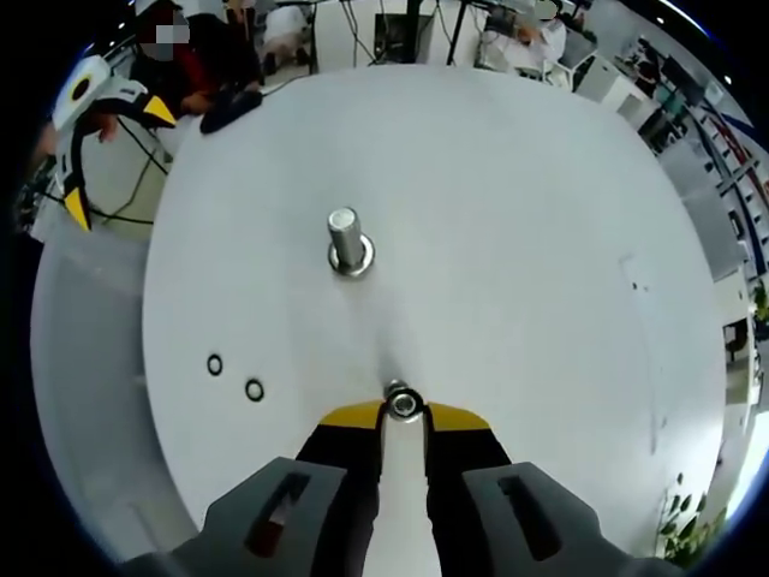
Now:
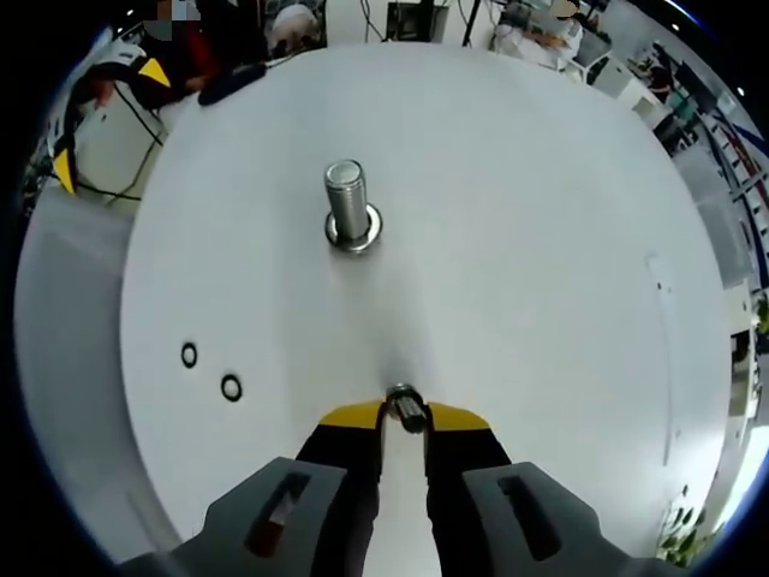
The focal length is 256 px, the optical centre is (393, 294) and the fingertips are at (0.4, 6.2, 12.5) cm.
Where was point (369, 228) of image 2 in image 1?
[364, 255]
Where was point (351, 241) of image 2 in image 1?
[350, 266]
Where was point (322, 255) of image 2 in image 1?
[325, 278]
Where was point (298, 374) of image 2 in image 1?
[311, 377]
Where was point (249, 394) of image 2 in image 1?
[270, 395]
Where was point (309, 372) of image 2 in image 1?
[319, 375]
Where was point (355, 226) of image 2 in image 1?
[352, 255]
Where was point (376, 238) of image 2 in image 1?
[371, 263]
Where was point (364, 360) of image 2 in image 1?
[365, 366]
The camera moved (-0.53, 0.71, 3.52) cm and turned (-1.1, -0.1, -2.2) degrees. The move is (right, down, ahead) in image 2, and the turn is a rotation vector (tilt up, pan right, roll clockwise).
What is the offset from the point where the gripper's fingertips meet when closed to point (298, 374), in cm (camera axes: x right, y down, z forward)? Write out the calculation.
In image 1: (311, 377)
Lens distortion: small
Without the rotation = (311, 377) rotated by (1.1, 0.1, 2.2) degrees = (309, 368)
Parallax in x = 309 − 298 = 11 px
Pixels from centre = 309 − 393 = -84 px
Depth = (focal length × move right − pixels from centre × move ahead) / parallax = (256 × (-0.53) − (-84) × 3.52) / 11 = (-135.68 − (-295.68)) / 11 = 160 / 11 = 14.5 cm
Right of the camera ≈ -5.8 cm
Down from the camera ≈ 5.0 cm
From the fingertips = (right, down, depth) − fingertips = (-5.8, 5.0, 14.5) − (0.4, 6.2, 12.5) = (-6.2, -1.2, 2.0) cm
Would the fingertips close on that exact spot? no
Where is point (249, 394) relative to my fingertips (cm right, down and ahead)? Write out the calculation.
In image 1: (270, 395)
Lens distortion: too large to triangulate
Estimated depth ≈ 13.8 cm
Right of the camera ≈ -9.3 cm
Down from the camera ≈ 6.5 cm
From the fingertips = (right, down, depth) − fingertips = (-9.3, 6.5, 13.8) − (0.4, 6.2, 12.5) = (-9.7, 0.3, 1.3) cm
Would the fingertips close on that exact spot? no
